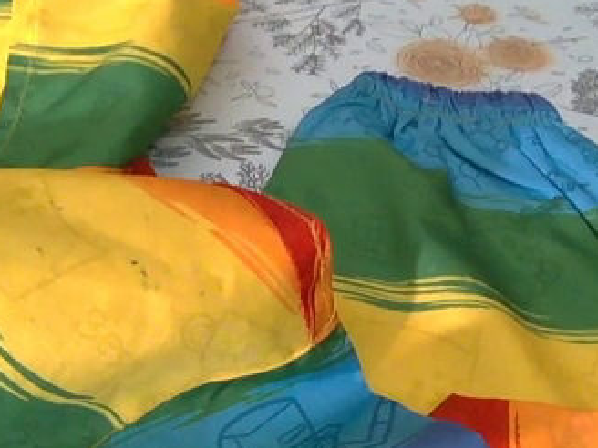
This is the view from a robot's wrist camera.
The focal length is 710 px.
true distance point [206, 2] to point [562, 443] - 7.8 inches
point [157, 77]–point [569, 248] distance - 6.0 inches
point [214, 210] depth (from camera) - 6.9 inches
nearer of point [476, 381] and point [569, 248] - Point [476, 381]
viewer distance to point [157, 77] - 9.6 inches
distance from camera to point [206, 2] - 10.8 inches
distance camera to point [239, 308] - 6.7 inches
dist point [214, 210] to point [476, 381] - 3.5 inches
